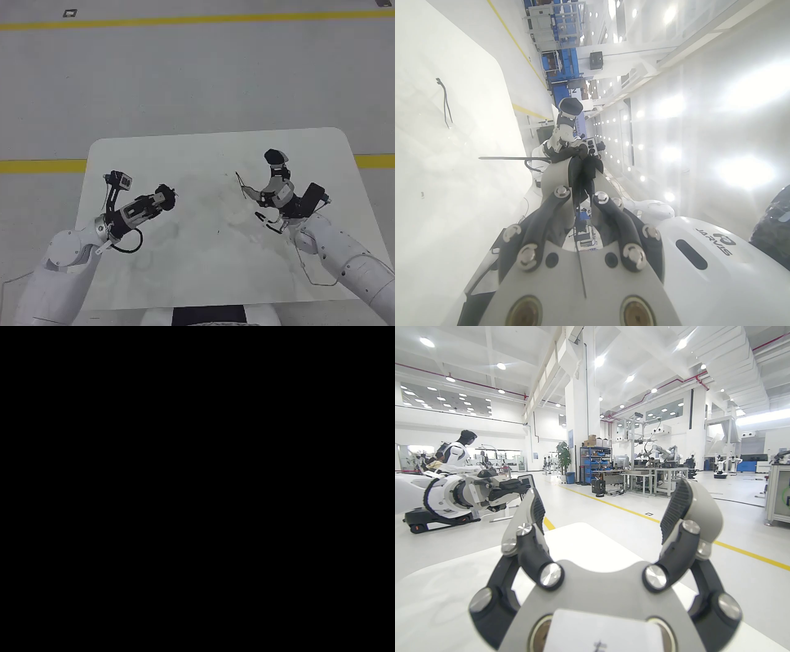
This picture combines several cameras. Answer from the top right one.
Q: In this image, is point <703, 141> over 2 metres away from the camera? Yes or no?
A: Yes.
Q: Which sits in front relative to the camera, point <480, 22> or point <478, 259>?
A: Point <478, 259>.
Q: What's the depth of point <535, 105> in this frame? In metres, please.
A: About 3.8 metres.
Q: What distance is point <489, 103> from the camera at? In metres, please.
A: About 0.5 metres.
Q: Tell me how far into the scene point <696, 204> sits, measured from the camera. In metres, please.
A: About 3.1 metres.
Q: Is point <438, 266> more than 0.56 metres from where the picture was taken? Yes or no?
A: No.
